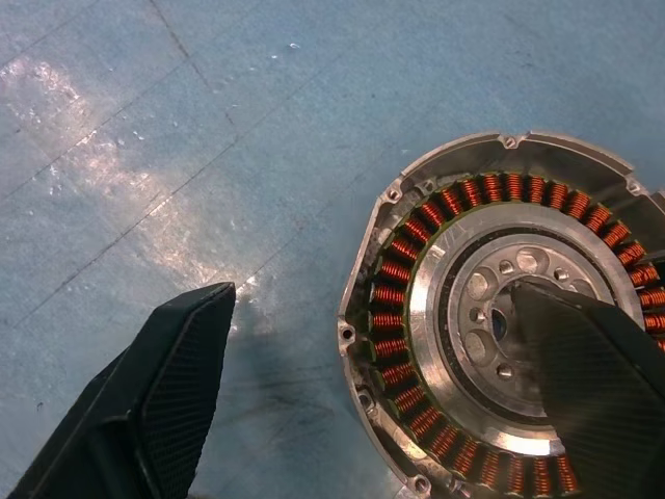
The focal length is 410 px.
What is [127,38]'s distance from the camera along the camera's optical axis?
0.447 ft

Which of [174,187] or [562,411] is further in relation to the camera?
[174,187]

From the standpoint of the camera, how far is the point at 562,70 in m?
0.157

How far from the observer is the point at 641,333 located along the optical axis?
0.226 ft

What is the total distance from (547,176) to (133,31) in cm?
14.1

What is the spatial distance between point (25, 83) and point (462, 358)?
0.506 feet

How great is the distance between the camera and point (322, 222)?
0.417 feet

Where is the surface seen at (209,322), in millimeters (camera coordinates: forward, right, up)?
(83, -23, -15)

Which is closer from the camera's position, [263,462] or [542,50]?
[263,462]

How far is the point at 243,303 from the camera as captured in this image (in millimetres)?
120

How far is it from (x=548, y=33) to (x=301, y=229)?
0.433ft

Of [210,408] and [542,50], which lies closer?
[210,408]

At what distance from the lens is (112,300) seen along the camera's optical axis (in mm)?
116

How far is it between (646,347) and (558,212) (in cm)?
5.6

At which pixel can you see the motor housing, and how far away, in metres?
[499, 312], 0.104 metres

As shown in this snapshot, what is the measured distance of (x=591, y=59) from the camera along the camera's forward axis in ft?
0.529

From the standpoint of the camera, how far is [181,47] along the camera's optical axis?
13.8 centimetres

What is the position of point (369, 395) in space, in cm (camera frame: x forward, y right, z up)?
(10.3, 1.1, -3.7)
